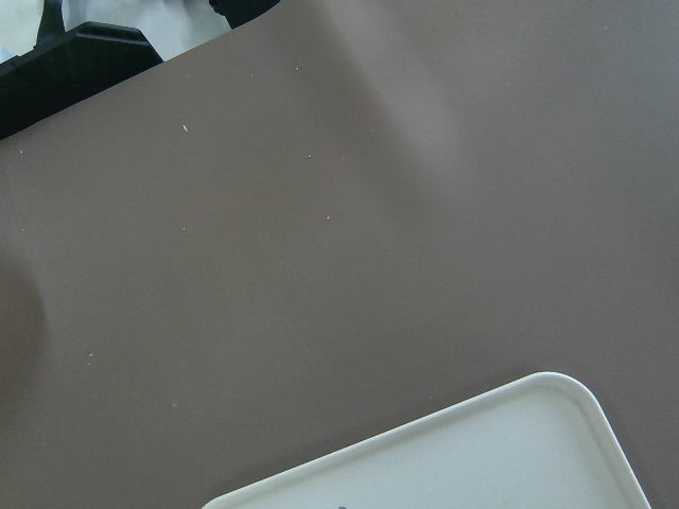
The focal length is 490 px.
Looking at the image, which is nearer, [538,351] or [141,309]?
[538,351]

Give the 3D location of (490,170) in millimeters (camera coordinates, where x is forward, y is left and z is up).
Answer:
(396, -121, 70)

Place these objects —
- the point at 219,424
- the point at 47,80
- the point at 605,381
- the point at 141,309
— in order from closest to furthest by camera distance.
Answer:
the point at 605,381 → the point at 219,424 → the point at 141,309 → the point at 47,80

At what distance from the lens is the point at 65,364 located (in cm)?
40.4

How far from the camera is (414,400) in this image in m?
0.361

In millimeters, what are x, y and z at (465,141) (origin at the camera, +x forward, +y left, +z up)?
(405, -103, 95)

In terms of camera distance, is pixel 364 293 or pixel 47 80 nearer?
pixel 364 293

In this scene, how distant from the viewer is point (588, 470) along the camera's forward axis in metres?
0.332

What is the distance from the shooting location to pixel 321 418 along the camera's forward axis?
36.7 centimetres

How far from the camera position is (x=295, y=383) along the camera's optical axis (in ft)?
1.232

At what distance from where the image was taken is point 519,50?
41.8cm

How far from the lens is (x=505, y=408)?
0.348m

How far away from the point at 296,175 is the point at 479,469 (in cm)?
26.5

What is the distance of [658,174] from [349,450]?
0.313m

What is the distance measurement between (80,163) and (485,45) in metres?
0.375

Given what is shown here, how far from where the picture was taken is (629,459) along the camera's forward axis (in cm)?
33.3

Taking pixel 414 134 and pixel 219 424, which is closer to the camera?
pixel 219 424

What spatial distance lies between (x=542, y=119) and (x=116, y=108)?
0.377m

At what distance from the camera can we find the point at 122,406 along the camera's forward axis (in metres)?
0.389

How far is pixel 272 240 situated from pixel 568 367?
24.4 centimetres

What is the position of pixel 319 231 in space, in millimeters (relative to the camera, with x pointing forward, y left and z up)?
(402, 16, 21)

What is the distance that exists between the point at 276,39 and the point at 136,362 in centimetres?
30.8

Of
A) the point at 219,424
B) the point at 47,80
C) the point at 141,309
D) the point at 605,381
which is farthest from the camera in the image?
the point at 47,80
